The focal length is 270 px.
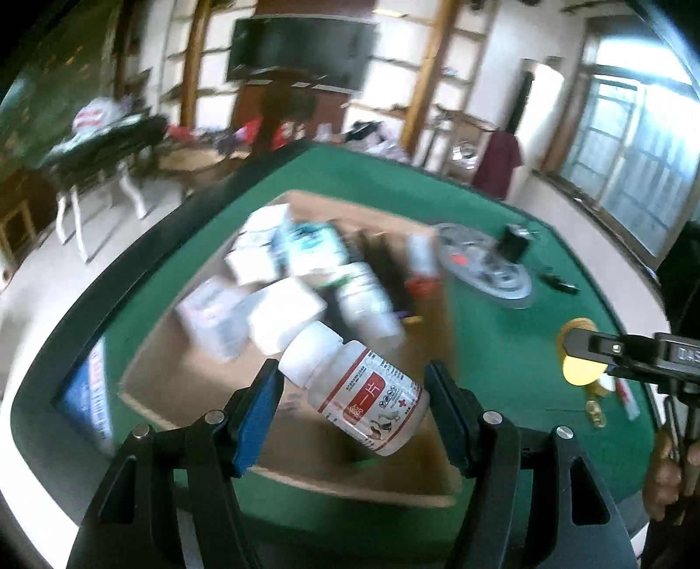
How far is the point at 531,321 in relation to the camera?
0.298 metres

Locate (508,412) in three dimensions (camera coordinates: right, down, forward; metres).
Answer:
(0.140, 0.103, 0.195)

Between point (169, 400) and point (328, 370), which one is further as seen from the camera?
point (169, 400)

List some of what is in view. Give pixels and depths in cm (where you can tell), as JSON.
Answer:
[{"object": "white medicine bottle", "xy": [355, 384], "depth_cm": 9.4}, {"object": "shallow cardboard box", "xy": [174, 384], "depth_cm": 14.9}, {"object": "yellow jar", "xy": [579, 368]}]

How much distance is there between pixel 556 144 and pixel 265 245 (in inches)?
90.00

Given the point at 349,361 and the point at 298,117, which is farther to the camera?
the point at 298,117

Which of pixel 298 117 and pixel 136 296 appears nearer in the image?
pixel 136 296

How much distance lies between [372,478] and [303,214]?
294mm

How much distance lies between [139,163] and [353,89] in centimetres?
197.8

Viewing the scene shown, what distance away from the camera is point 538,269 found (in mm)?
422

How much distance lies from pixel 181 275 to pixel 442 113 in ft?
4.575

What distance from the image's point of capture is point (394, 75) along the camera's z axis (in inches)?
61.72

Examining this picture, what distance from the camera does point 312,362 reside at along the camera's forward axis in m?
0.103

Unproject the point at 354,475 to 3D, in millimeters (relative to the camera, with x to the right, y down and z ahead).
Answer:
(2, 108, 138)

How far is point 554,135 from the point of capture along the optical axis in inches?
52.51

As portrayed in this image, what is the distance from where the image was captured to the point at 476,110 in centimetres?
160.5

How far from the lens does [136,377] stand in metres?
0.117

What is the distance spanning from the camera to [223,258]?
20.9 cm
